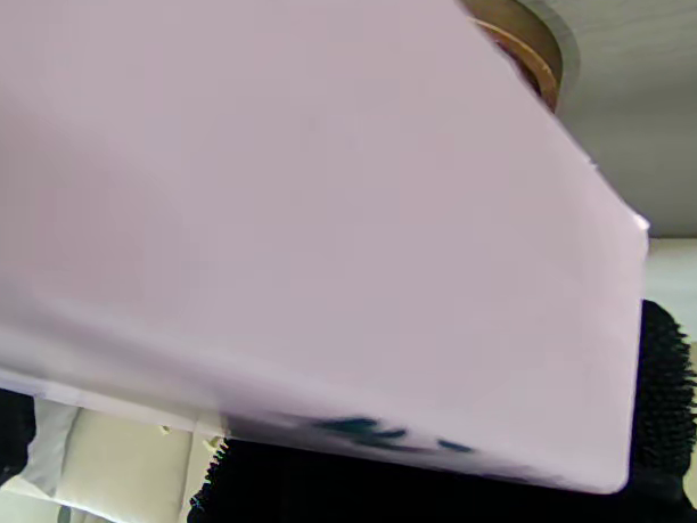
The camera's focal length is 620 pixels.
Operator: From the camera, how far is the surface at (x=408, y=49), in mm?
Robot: About 70 millimetres
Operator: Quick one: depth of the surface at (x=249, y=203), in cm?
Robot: About 5.5 centimetres
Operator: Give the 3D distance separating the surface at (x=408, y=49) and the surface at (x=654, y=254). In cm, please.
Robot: About 41.6 centimetres
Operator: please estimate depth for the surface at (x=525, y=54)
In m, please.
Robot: About 0.253 metres
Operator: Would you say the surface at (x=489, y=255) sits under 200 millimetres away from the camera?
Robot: Yes
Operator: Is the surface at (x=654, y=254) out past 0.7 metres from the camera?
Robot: No
